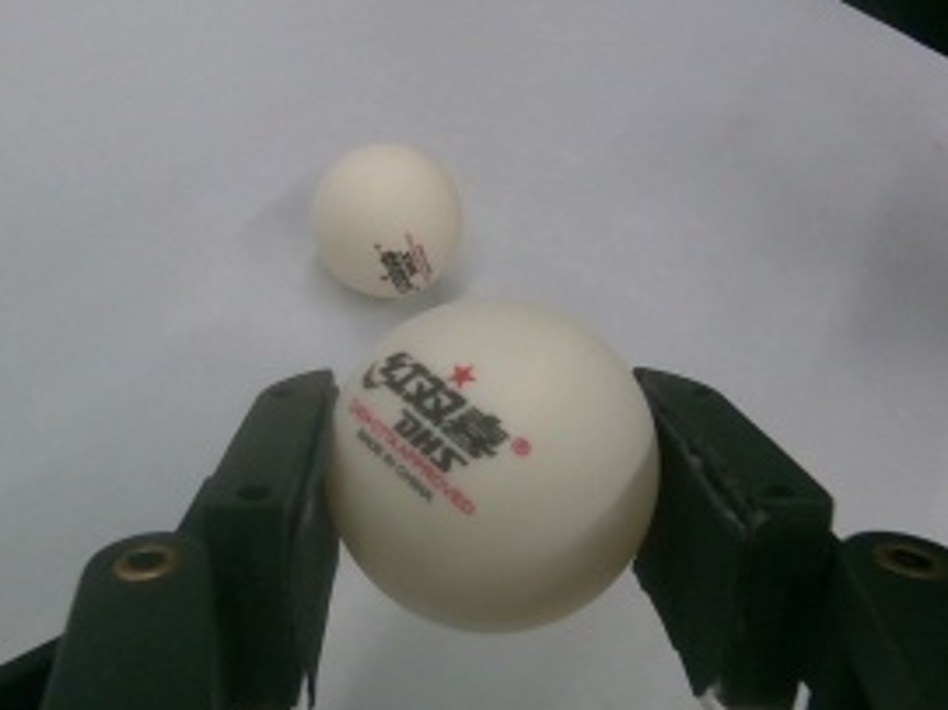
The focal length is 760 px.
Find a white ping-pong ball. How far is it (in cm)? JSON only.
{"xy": [491, 466], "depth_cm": 7.0}
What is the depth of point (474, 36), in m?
0.29
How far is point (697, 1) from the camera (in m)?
0.35
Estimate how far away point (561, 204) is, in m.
0.25
